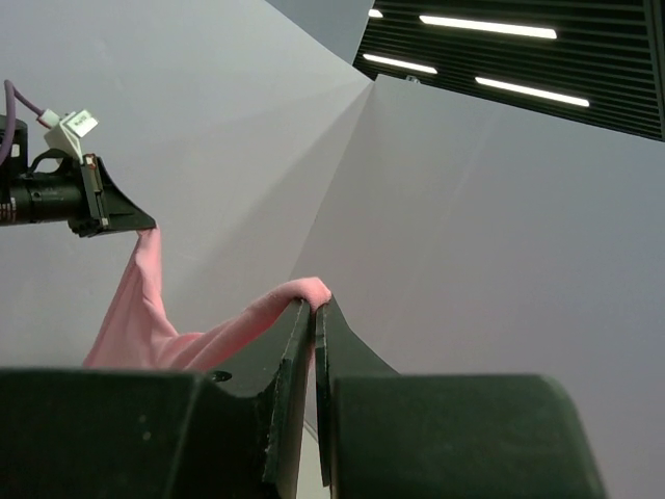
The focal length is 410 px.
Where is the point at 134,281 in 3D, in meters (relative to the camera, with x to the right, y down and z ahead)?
(-0.271, 0.035, 0.553)

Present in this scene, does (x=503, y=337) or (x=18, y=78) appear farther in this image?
(x=503, y=337)

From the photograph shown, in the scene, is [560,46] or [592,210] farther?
[560,46]

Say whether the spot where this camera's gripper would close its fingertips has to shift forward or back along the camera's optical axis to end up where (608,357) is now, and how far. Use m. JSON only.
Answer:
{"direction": "forward", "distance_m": 0.584}

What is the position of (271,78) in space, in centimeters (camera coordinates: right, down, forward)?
(-14.8, -42.8, 97.9)

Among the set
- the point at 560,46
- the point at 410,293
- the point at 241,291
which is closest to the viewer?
the point at 410,293

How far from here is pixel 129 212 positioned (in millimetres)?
568

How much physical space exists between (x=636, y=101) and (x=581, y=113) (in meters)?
0.47

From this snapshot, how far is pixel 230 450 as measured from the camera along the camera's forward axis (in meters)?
0.04

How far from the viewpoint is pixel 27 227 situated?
774 mm

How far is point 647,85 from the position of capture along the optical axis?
3.00 m

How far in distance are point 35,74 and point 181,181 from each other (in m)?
0.33

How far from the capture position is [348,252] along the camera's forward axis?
116.4 cm

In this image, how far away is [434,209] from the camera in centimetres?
100.4

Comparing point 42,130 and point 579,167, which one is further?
point 579,167

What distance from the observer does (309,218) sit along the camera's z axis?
123.7cm

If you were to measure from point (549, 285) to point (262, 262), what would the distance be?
0.75m

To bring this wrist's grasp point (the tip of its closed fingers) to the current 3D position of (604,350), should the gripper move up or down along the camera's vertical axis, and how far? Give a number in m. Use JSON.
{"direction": "down", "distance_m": 0.158}

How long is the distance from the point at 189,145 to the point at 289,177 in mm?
292

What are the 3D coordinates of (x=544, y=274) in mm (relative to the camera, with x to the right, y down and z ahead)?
(431, 39, 822)

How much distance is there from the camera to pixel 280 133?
1.05m

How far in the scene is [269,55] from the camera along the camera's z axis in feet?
3.14

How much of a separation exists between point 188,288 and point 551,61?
11.395 ft

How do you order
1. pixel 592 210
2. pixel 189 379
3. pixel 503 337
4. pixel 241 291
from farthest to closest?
pixel 241 291
pixel 503 337
pixel 592 210
pixel 189 379

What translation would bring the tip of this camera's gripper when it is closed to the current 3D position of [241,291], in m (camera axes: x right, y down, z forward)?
(-0.261, 0.089, 1.044)

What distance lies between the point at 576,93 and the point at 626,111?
44.4cm

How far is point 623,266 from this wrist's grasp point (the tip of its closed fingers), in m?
0.80
